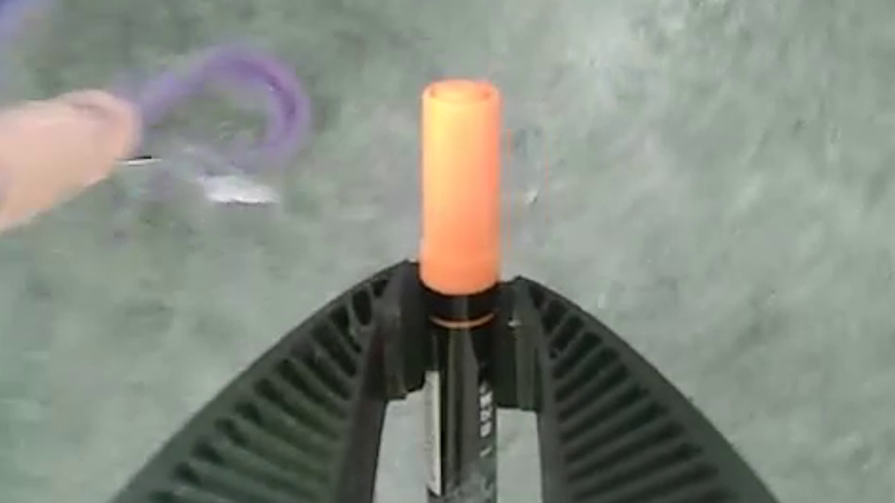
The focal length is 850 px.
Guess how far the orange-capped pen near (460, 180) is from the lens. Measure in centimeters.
Maybe 12.2 cm.
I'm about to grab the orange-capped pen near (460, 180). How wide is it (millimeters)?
About 12 mm.
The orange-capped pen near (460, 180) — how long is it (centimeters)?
About 3.2 cm, I think.
